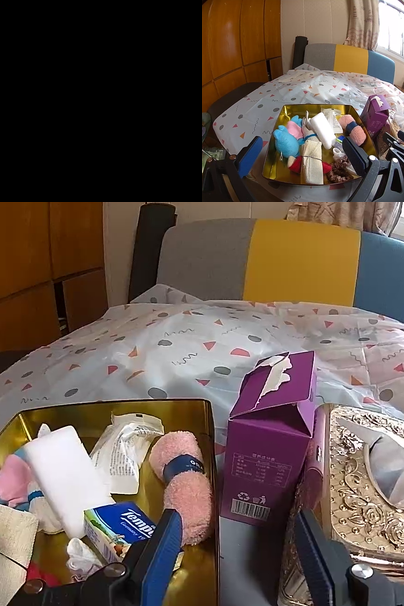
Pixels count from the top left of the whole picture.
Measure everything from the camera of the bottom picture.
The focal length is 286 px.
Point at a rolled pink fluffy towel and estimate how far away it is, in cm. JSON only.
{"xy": [185, 485], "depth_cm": 23.4}
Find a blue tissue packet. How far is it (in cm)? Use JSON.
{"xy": [117, 526], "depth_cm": 20.4}
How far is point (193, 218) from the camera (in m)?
1.014
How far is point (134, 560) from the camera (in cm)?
8.2
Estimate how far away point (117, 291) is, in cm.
135.1
